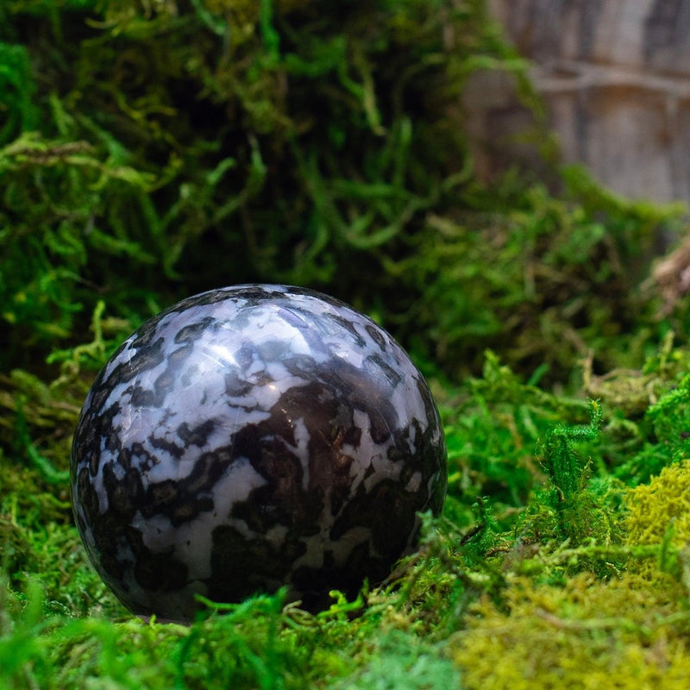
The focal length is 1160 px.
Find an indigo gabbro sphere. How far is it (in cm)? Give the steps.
Position in the image: (254, 453)
Opposite edges: (73, 502), (433, 404)
Size in the image = sqrt((433 - 73)^2 + (502 - 404)^2) = 373 px
True size: about 6.1 cm
Depth = focal length * true size / size in the image = 1160 * 6.1 / 373 = 19.0 cm
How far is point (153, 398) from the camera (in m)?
0.190
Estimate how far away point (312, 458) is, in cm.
18.5
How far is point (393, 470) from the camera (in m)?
0.192
